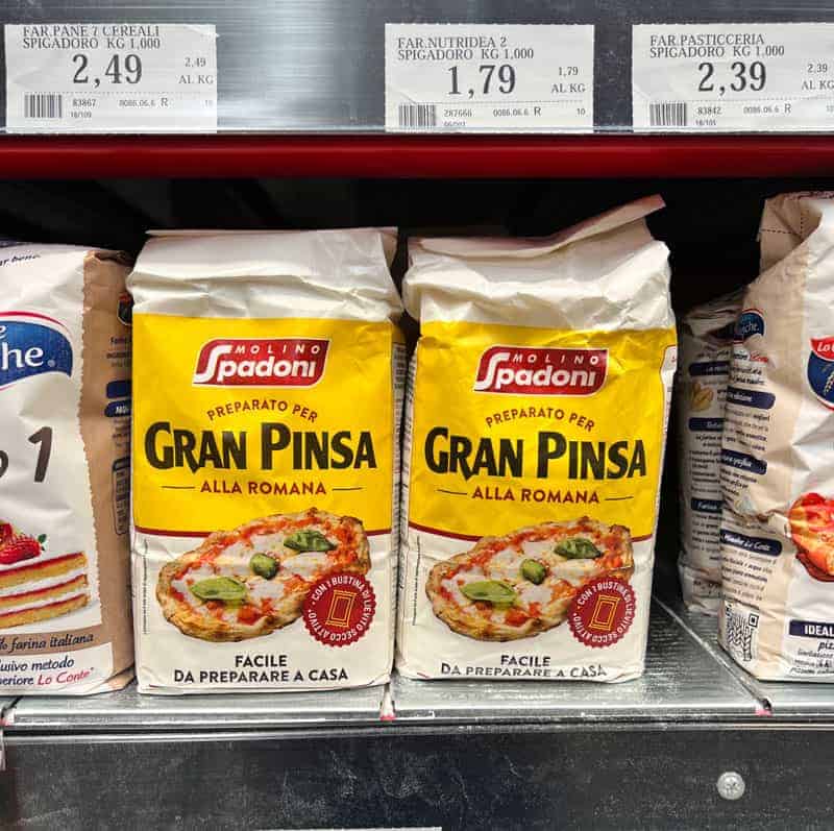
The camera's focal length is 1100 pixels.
| sensor-to-price tag @ <489, 77> distance | 41.2cm. |
| camera-to-cream colored flour bag @ <535, 453> distance | 44.7cm. |
| the qr code on package range from camera | 47.0cm. |
| the spot at <154, 58> depth | 41.1cm. |
| the spot at <295, 331> distance from lens | 44.4cm. |
